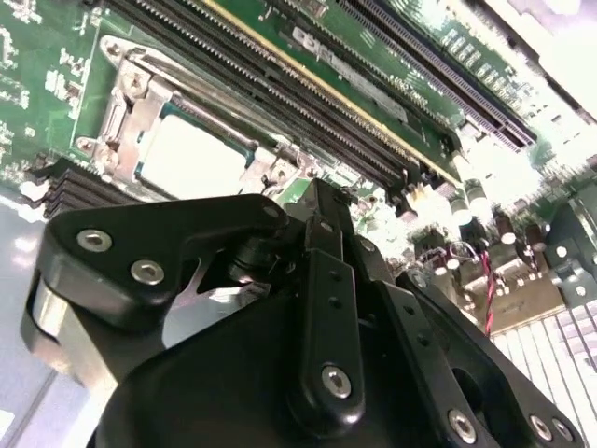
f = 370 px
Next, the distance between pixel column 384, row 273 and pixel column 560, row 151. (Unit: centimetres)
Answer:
9.6 cm
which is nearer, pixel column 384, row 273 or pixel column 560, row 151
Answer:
pixel column 384, row 273
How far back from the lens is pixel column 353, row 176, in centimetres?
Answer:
16.9 cm
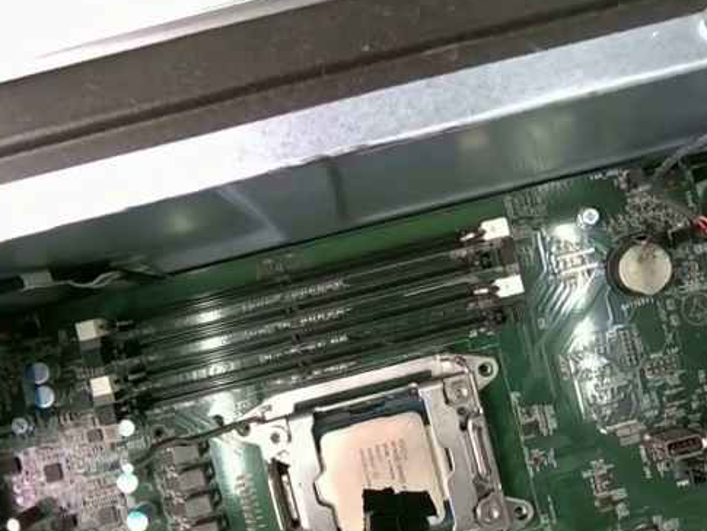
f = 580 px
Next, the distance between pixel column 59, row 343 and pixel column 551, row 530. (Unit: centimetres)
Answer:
20.1 cm
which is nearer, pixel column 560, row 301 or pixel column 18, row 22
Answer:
pixel column 560, row 301
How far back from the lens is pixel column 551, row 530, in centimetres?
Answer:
21.2 cm
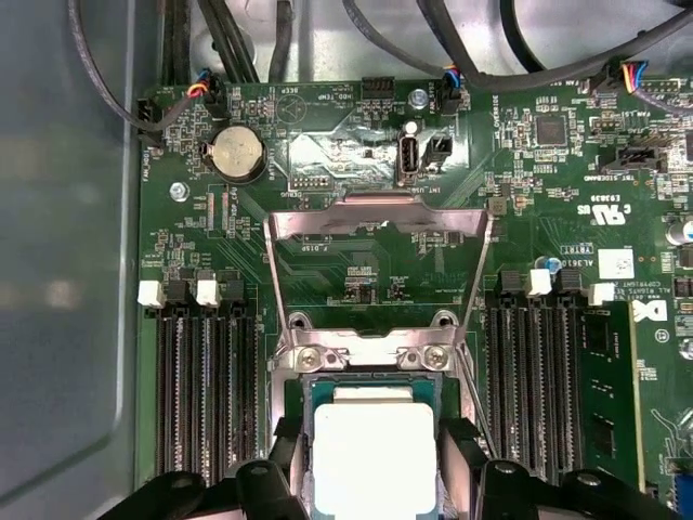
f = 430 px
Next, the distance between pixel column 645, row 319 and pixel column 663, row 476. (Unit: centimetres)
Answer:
5.8 cm
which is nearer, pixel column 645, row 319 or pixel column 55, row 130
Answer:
pixel column 55, row 130
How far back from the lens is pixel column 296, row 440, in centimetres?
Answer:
12.6 cm
